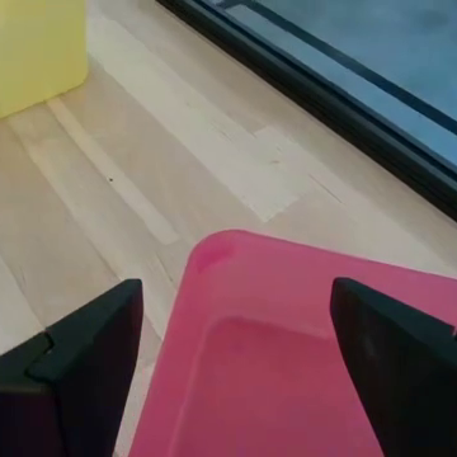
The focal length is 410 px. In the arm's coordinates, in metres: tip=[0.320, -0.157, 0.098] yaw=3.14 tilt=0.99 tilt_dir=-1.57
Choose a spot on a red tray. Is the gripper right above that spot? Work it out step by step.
Red tray: at (309, 368)
Where the gripper would land: (226, 401)
Offset right in the picture ≈ 0.043 m
Offset up in the picture ≈ 0.016 m
Picture right, in the arm's axes = (cos(yaw), sin(yaw)) = (cos(3.14), sin(3.14)) = (-1.000, 0.002)
Picture up, in the arm's axes = (-sin(yaw), cos(yaw)) = (-0.002, -1.000)
Move = offset right × picture right + offset up × picture up = 0.043 × (-1.000, 0.002) + 0.016 × (-0.002, -1.000) = (-0.043, -0.016) m
Goal = tip + move = (0.320, -0.157) + (-0.043, -0.016) = (0.277, -0.173) m
Distance to move = √((-0.043)² + (-0.016)²) = 0.046 m
Lined up (within 0.02 m)? 0.046 ≥ 0.02, so no
